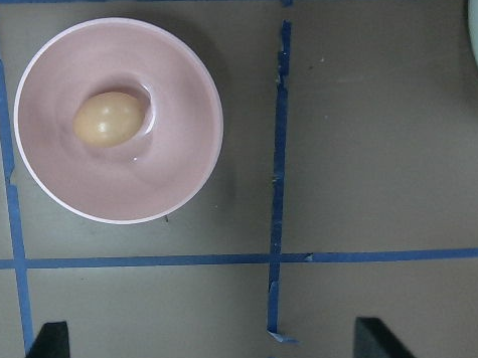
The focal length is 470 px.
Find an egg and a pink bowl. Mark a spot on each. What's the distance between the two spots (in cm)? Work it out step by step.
Egg: pixel (110, 118), depth: about 34.5 cm
Pink bowl: pixel (136, 181), depth: about 37.4 cm
Offset across the image: about 5.1 cm
Depth offset = 37.4 - 34.5 = 2.9 cm
Distance = sqrt(offset across the image^2 + depth offset^2) = sqrt(5.1^2 + 2.9^2) = 5.9 cm
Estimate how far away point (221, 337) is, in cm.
44.5
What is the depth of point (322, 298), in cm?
43.6
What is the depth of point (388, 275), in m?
0.432
